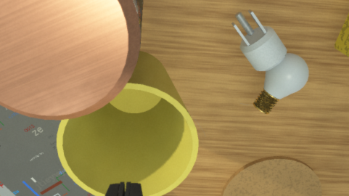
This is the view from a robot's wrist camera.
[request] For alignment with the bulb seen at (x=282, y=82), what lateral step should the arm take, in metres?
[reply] Around 0.095 m to the right.
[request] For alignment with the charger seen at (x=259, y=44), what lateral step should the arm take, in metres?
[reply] Around 0.077 m to the right.
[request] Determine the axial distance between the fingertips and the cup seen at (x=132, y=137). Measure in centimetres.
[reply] 9.6 cm ahead.
